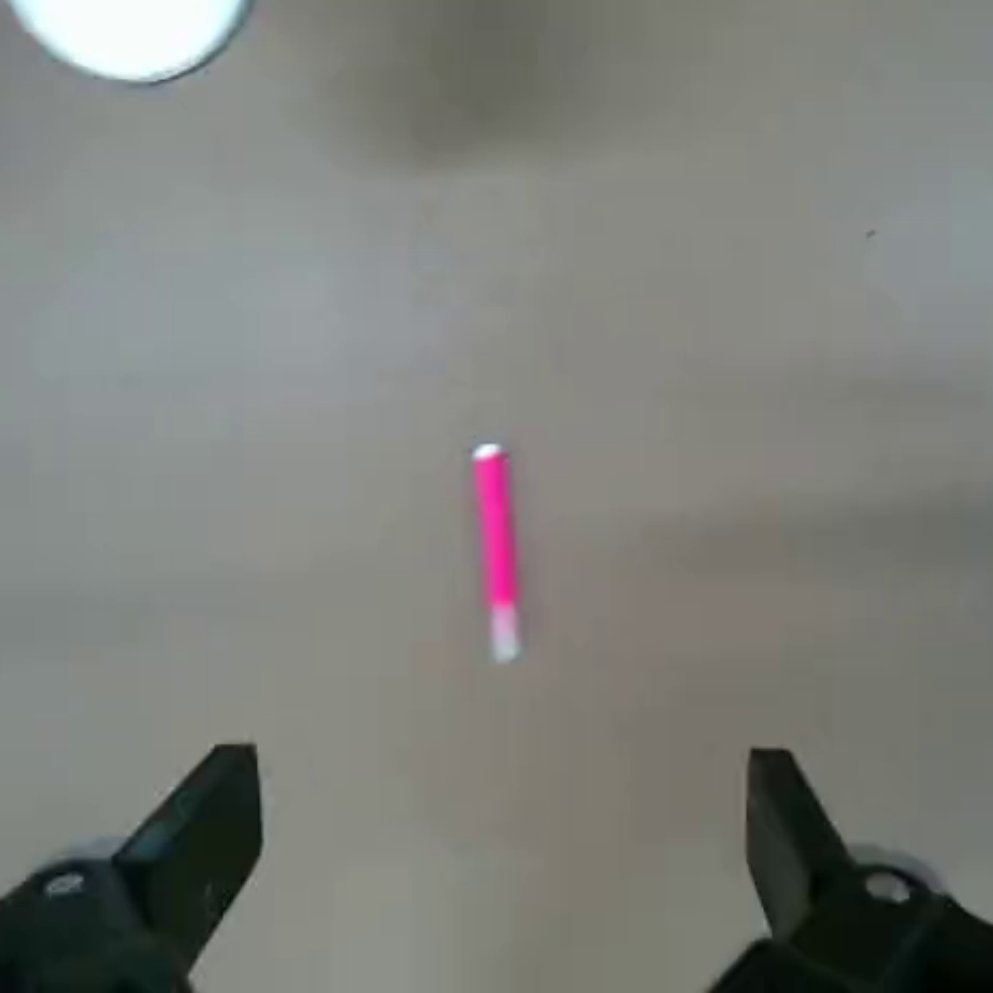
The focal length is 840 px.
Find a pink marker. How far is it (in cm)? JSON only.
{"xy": [490, 457], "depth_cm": 49.9}
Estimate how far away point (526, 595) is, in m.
0.519
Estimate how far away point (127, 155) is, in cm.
48.3
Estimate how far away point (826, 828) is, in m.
0.110
